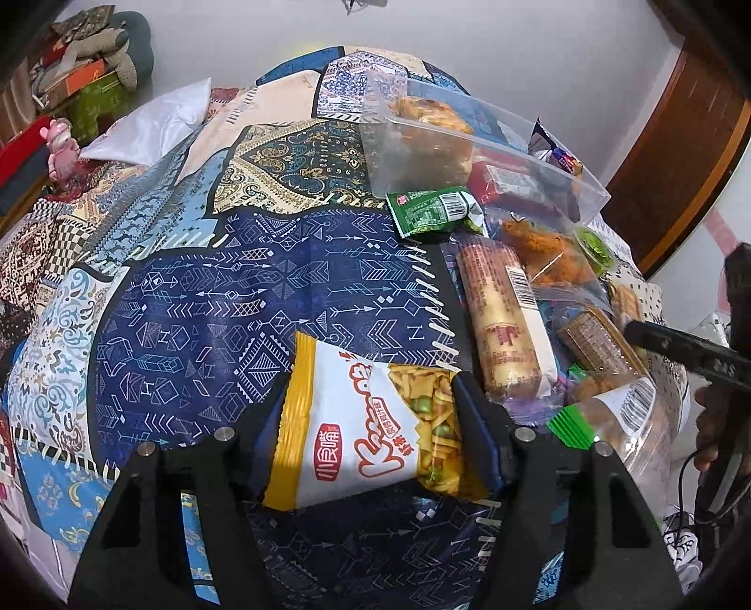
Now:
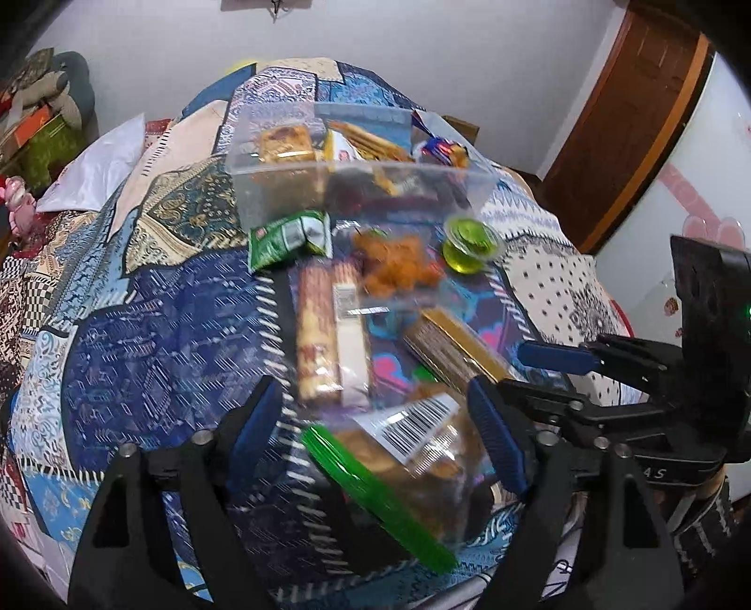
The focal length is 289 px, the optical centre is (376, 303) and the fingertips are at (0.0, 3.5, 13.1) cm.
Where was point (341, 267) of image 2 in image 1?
[506, 250]
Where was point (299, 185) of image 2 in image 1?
[446, 158]
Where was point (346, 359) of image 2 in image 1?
[537, 345]
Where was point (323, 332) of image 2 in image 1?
[511, 314]
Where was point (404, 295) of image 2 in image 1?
[565, 289]
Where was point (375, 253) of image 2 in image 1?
[540, 242]
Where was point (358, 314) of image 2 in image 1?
[534, 301]
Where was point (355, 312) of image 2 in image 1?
[532, 298]
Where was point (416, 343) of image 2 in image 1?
[577, 338]
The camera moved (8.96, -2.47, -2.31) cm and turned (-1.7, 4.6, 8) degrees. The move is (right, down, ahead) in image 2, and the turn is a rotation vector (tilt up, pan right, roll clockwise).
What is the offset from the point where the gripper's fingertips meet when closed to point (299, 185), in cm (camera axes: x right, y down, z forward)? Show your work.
In image 1: (446, 158)
Lens distortion: too large to triangulate
Estimated depth: about 21.3 cm
Right of the camera: about -6.2 cm
Down from the camera: about -9.5 cm
From the fingertips = (right, down, depth) - fingertips = (-6.2, -9.5, 21.3) - (0.0, 3.5, 13.1) = (-6.2, -13.0, 8.2) cm
Between the fingers? no
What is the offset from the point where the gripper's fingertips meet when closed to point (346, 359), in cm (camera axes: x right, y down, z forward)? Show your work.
In image 1: (537, 345)
Lens distortion: too large to triangulate
Estimated depth: about 15.7 cm
Right of the camera = (x - centre x) * depth / focal length = (346 - 376) * 15.7 / 289 = -1.6 cm
Down from the camera = (y - centre y) * depth / focal length = (359 - 303) * 15.7 / 289 = 3.0 cm
From the fingertips = (right, down, depth) - fingertips = (-1.6, 3.0, 15.7) - (0.0, 3.5, 13.1) = (-1.6, -0.5, 2.6) cm
Between the fingers? no
